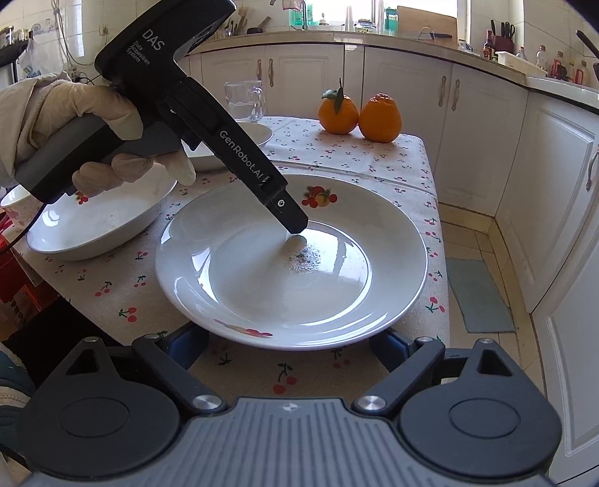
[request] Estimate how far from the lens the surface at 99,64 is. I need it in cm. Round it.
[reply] The depth is 10 centimetres.
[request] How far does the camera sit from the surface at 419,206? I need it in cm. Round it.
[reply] It's about 28 centimetres away.
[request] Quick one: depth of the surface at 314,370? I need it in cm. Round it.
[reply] 14 centimetres or so.
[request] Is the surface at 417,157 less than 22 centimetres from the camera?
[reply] nope
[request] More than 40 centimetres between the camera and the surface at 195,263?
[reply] nope
